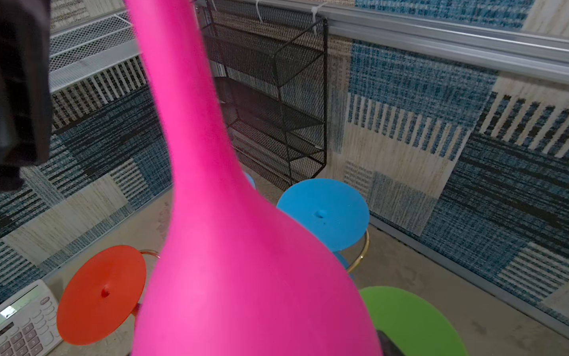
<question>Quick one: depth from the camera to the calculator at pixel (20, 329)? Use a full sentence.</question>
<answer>Relative to the camera, the calculator at pixel (20, 329) sits at a depth of 48.1 cm.</answer>
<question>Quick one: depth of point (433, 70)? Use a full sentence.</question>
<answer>Relative to the camera, point (433, 70) sits at a depth of 42.6 cm.</answer>
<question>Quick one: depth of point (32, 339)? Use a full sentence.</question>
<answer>Relative to the camera, point (32, 339) sits at a depth of 47.3 cm.</answer>
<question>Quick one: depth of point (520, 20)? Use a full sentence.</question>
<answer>Relative to the camera, point (520, 20) sits at a depth of 33.6 cm.</answer>
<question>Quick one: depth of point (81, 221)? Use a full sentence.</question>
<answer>Relative to the camera, point (81, 221) sits at a depth of 66.5 cm.</answer>
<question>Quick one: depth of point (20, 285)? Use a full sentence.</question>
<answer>Relative to the camera, point (20, 285) sits at a depth of 60.4 cm.</answer>
